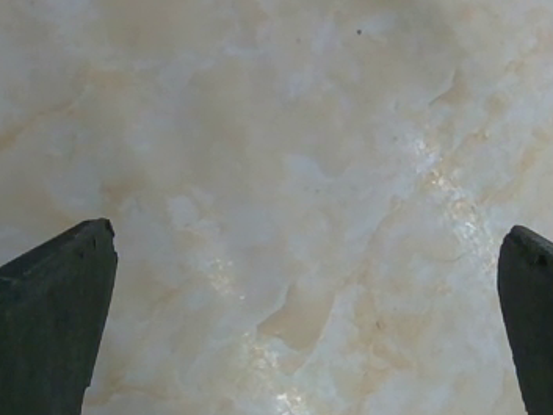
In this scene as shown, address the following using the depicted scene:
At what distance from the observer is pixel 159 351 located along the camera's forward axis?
1.105 feet

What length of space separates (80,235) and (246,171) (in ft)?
0.698

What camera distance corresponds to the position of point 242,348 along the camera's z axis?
0.343 m

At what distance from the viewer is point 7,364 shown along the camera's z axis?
103 millimetres

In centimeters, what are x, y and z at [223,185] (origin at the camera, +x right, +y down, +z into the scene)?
(-2.7, -1.2, 34.6)

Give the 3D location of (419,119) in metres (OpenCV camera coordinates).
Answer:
(0.078, -0.048, 0.364)

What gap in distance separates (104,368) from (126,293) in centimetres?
3.7

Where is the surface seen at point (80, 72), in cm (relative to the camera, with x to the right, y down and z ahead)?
(-9.8, -6.8, 33.9)

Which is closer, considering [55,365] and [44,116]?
[55,365]

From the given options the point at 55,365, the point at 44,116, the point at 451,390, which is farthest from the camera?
the point at 451,390

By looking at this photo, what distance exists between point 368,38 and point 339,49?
1.8 centimetres

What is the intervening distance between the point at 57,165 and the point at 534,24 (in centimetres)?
27.3

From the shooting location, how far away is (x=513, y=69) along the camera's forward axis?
37.4 cm

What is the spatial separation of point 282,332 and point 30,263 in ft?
0.776

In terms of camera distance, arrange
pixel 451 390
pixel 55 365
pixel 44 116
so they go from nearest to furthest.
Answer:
pixel 55 365, pixel 44 116, pixel 451 390

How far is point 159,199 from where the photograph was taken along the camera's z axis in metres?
0.341

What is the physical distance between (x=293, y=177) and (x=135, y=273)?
0.092 metres

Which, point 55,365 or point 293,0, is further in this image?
point 293,0

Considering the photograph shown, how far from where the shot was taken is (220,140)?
0.347m

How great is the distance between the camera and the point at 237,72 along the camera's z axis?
35.0cm

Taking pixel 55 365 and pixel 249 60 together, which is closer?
pixel 55 365

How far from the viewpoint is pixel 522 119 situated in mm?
373

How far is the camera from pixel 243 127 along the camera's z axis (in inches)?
13.75
